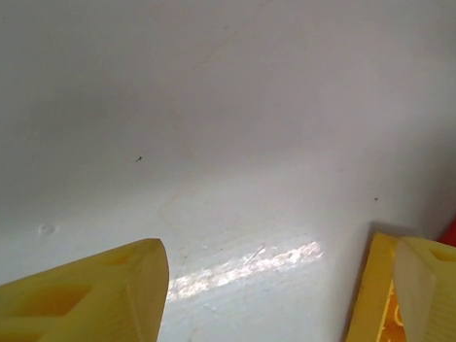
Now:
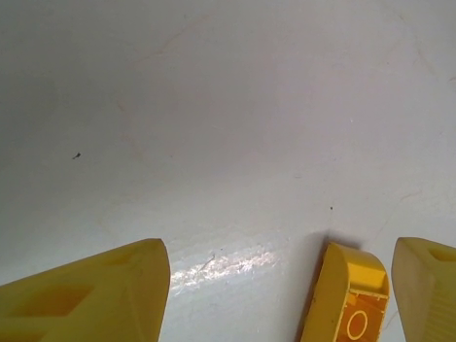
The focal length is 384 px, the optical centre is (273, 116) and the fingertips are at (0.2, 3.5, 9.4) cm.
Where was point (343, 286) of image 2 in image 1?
[388, 274]
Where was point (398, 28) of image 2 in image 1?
[438, 18]
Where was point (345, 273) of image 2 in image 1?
[390, 262]
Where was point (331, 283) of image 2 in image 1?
[377, 271]
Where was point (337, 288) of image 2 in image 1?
[383, 276]
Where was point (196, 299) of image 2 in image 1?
[249, 284]
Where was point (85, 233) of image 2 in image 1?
[149, 225]
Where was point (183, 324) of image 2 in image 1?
[239, 305]
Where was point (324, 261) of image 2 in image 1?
[370, 250]
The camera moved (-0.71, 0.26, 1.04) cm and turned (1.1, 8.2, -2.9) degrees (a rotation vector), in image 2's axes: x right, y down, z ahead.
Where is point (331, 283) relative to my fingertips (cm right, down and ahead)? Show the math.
In image 1: (377, 271)
Lens distortion: small
Without the rotation = (377, 271) rotated by (-1.1, -8.2, 2.9) degrees = (313, 279)
Parallax in x = 313 - 331 = -18 px
Pixels from centre = 313 - 273 = 40 px
Depth = (focal length * move right - pixels from centre * move ahead) / parallax = (384 * (-0.71) - 40 * 1.04) / (-18) = (-272.64 - 41.6) / (-18) = -314.24 / (-18) = 17.5 cm
Right of the camera = (x - centre x) * depth / focal length = (331 - 273) * 17.5 / 384 = 2.6 cm
Down from the camera = (y - centre y) * depth / focal length = (283 - 116) * 17.5 / 384 = 7.6 cm
Offset = (right, down, depth) - fingertips = (2.6, 7.6, 17.5) - (0.2, 3.5, 9.4) = (2.4, 4.1, 8.1) cm
Would closing now pinch that exact spot? no
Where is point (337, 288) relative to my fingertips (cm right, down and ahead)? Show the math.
In image 1: (383, 276)
Lens distortion: small
Without the rotation = (383, 276) rotated by (-1.1, -8.2, 2.9) degrees = (318, 284)
Parallax in x = 318 - 337 = -19 px
Pixels from centre = 318 - 273 = 45 px
Depth = (focal length * move right - pixels from centre * move ahead) / parallax = (384 * (-0.71) - 45 * 1.04) / (-19) = (-272.64 - 46.8) / (-19) = -319.44 / (-19) = 16.8 cm
Right of the camera = (x - centre x) * depth / focal length = (337 - 273) * 16.8 / 384 = 2.8 cm
Down from the camera = (y - centre y) * depth / focal length = (288 - 116) * 16.8 / 384 = 7.5 cm
Offset = (right, down, depth) - fingertips = (2.8, 7.5, 16.8) - (0.2, 3.5, 9.4) = (2.6, 4.0, 7.4) cm
Would closing now pinch that exact spot? no
